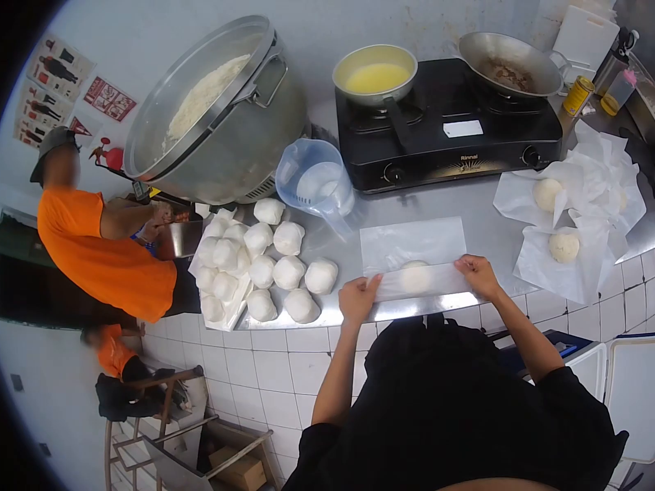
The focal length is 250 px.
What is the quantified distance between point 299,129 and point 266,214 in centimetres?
23.7

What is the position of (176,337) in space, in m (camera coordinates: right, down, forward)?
(-1.492, 0.864, 1.985)

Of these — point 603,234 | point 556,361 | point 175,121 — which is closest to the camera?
point 556,361

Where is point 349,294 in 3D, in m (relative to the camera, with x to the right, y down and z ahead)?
(0.045, 0.103, 0.526)

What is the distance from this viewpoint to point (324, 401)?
39.1 centimetres

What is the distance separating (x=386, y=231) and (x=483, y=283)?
25.9 cm

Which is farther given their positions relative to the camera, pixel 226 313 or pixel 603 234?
pixel 226 313

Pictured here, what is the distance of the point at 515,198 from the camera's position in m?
0.477

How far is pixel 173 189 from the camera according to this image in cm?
52.4

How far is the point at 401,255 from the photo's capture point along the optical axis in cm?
56.8

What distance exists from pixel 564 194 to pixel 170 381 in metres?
2.458

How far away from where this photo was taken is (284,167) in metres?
0.532

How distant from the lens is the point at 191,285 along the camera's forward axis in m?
0.955

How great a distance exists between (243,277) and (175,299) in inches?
19.67

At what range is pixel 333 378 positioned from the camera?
1.348 ft

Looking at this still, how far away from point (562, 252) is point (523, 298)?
34.60 inches

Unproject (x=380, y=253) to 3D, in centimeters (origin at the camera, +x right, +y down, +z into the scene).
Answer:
(12.4, 1.9, 58.4)

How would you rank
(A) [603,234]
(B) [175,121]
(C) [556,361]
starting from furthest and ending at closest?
(B) [175,121]
(A) [603,234]
(C) [556,361]

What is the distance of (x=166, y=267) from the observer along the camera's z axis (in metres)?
0.800

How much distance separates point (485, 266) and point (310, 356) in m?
1.263

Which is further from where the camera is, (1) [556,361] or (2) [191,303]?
(2) [191,303]

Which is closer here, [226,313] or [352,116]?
[352,116]

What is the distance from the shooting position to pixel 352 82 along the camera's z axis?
0.545 m
